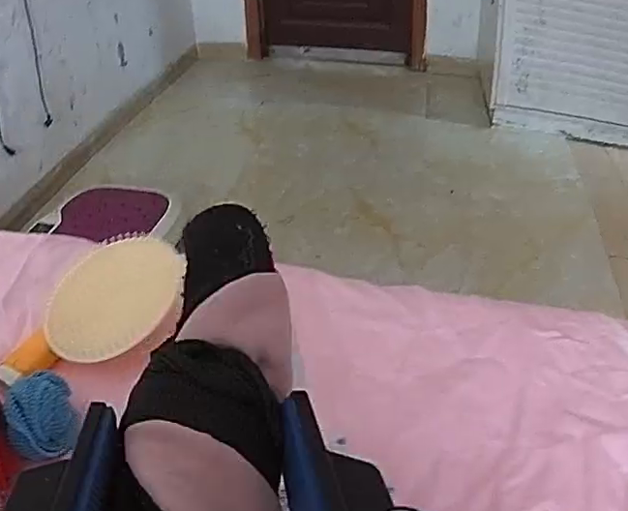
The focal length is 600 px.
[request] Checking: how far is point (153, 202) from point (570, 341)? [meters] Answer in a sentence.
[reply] The distance from point (153, 202) to point (570, 341) is 1.43 metres.
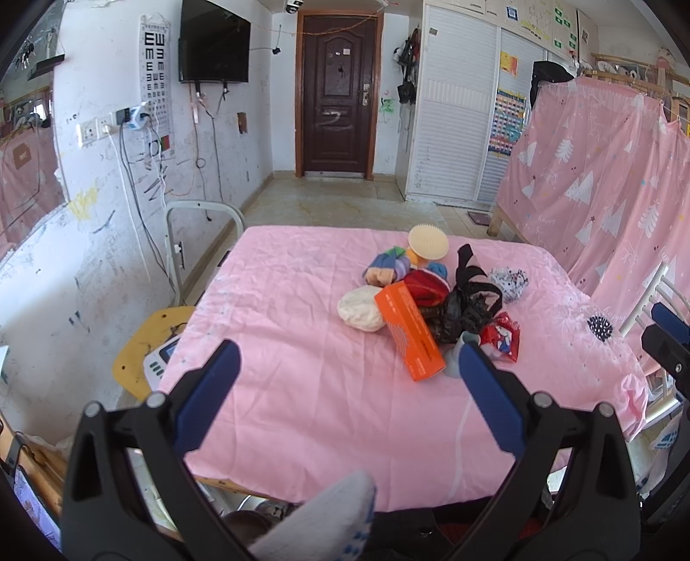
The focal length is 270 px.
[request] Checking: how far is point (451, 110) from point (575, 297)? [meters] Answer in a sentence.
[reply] The distance from point (451, 110) to point (575, 297) is 2.30 metres.
